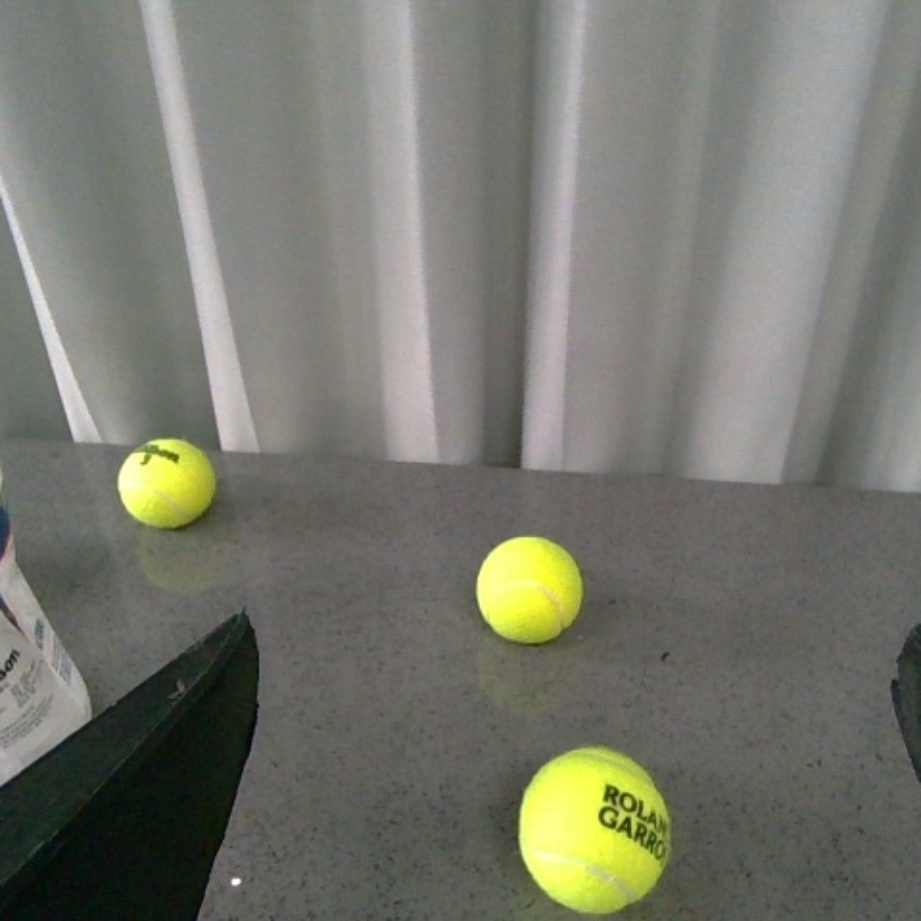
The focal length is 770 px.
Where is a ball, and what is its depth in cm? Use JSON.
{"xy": [591, 820], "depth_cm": 31.8}
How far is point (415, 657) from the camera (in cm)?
48.6
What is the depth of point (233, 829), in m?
0.377
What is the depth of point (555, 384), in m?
0.648
